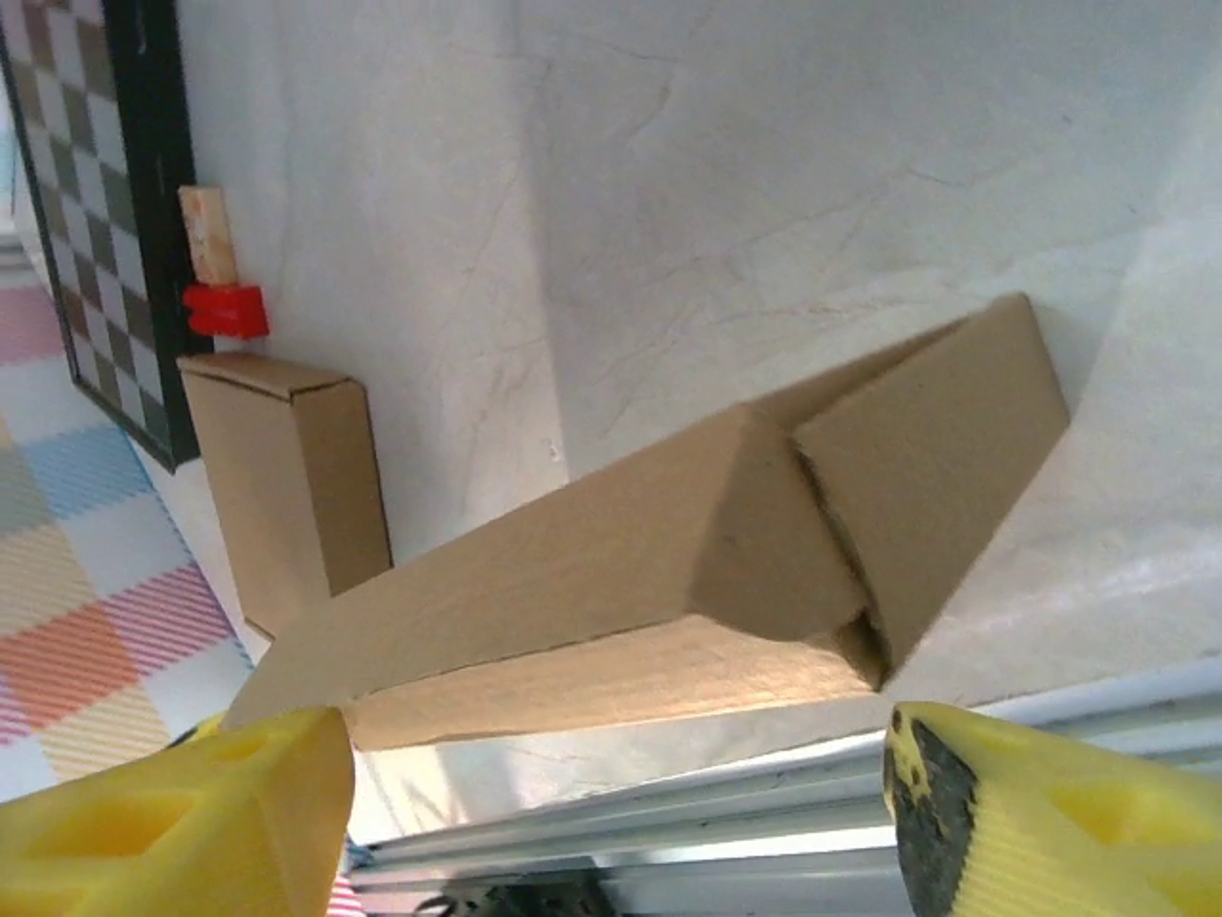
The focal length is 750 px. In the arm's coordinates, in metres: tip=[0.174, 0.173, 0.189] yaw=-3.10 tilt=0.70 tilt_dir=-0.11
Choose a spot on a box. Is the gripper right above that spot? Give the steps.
Box: at (766, 558)
Going straight down, the gripper lands at: (709, 662)
Gap right in the picture ≈ 0.004 m
Gap up in the picture ≈ 0.015 m
Picture right, in the arm's axes = (cos(yaw), sin(yaw)) = (cos(-3.10), sin(-3.10)) = (-0.999, -0.042)
Picture up, in the arm's axes = (-sin(yaw), cos(yaw)) = (0.042, -0.999)
Move = gap right × picture right + gap up × picture up = 0.004 × (-0.999, -0.042) + 0.015 × (0.042, -0.999) = (-0.003, -0.015) m
Target = tip + move = (0.174, 0.173) + (-0.003, -0.015) = (0.171, 0.158) m
Distance to move = √((-0.003)² + (-0.015)²) = 0.015 m
Lined up (within 0.02 m)? 0.015 < 0.02, so yes
